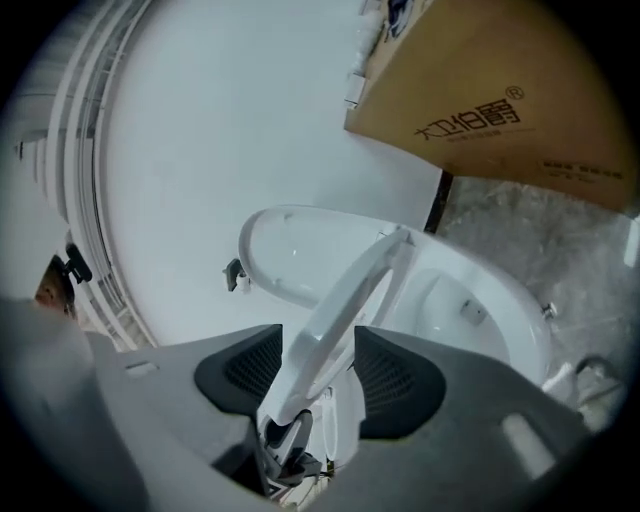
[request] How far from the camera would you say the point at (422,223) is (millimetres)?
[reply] Maybe 696 millimetres.
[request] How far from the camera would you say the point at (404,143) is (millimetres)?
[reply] Maybe 491 millimetres.
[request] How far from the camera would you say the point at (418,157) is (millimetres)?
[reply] Maybe 574 millimetres.
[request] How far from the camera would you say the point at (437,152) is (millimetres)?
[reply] Maybe 435 millimetres.
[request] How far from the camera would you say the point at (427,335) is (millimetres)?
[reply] Maybe 366 millimetres.
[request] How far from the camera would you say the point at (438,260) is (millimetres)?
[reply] Maybe 318 millimetres.
